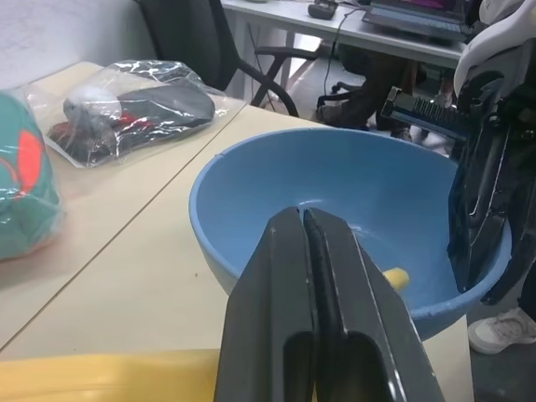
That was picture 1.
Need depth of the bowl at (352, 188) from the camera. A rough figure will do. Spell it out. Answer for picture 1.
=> two hundred thirty-eight millimetres
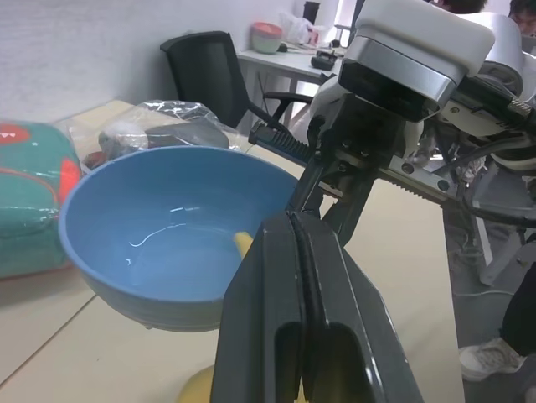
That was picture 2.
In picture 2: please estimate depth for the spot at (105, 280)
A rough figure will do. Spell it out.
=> one hundred seventeen millimetres
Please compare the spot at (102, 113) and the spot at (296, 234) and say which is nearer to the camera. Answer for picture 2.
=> the spot at (296, 234)
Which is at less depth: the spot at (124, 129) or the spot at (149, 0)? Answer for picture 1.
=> the spot at (124, 129)
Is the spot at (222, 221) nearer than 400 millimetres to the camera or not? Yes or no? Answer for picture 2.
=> yes
